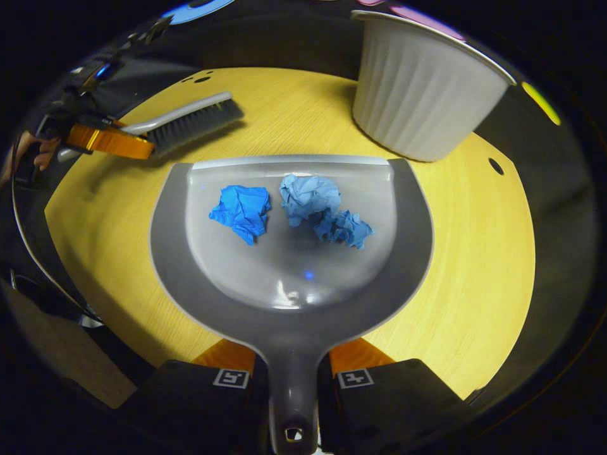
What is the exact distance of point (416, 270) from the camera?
0.125 m

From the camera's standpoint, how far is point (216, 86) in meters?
0.341

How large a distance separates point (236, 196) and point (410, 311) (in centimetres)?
20.0

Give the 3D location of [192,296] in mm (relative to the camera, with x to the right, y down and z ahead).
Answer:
(-76, 54, 116)

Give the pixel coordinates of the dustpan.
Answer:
(289,297)

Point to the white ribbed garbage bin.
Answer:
(422,95)

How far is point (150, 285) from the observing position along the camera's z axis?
0.516 feet

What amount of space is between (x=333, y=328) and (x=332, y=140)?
0.241m

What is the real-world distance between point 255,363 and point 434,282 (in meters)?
0.185

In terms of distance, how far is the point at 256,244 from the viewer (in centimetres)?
16.1

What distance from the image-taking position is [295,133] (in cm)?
24.6

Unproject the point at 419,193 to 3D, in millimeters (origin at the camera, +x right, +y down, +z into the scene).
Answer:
(98, -33, 148)

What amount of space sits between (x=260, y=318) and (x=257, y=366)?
0.051 metres

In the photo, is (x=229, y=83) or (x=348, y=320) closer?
(x=348, y=320)

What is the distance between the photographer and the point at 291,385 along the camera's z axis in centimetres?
6.6

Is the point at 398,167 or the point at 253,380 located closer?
the point at 253,380

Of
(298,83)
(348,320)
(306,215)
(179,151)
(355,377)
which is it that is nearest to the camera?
(355,377)

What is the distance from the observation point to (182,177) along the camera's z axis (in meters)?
0.158

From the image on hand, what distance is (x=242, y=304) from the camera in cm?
13.9
